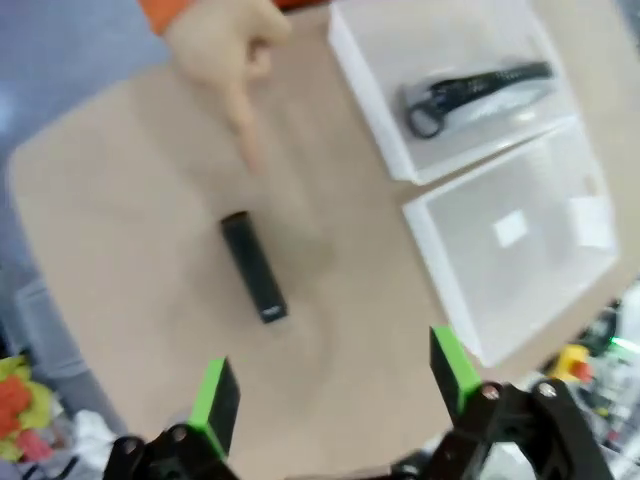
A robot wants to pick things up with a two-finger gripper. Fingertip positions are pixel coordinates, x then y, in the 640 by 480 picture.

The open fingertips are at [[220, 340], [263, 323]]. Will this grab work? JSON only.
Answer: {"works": false, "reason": "finger_hits_object"}

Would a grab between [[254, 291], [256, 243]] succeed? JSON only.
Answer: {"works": false, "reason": "too_narrow"}

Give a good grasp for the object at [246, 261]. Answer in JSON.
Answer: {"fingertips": [[233, 277], [277, 258]]}

